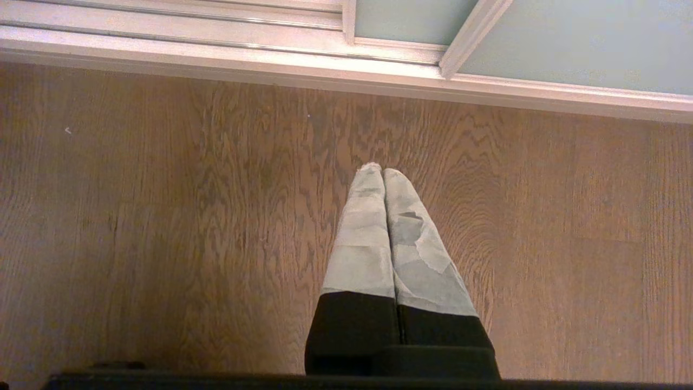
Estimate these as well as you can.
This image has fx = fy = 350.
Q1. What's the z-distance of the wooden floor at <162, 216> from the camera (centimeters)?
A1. 56.3 cm

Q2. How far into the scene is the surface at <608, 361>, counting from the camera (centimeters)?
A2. 58.8 cm

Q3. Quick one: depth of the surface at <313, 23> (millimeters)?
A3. 529 mm

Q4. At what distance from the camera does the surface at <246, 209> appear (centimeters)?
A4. 56.8 cm

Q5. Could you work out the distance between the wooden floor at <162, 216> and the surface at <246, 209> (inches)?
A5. 5.3 in

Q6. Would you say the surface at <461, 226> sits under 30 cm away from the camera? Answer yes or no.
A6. no

